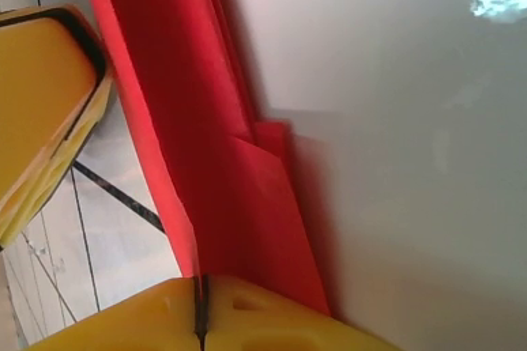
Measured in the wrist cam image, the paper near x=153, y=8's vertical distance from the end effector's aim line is 0.05 meters up.
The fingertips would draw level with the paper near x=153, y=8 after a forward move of 0.02 meters.
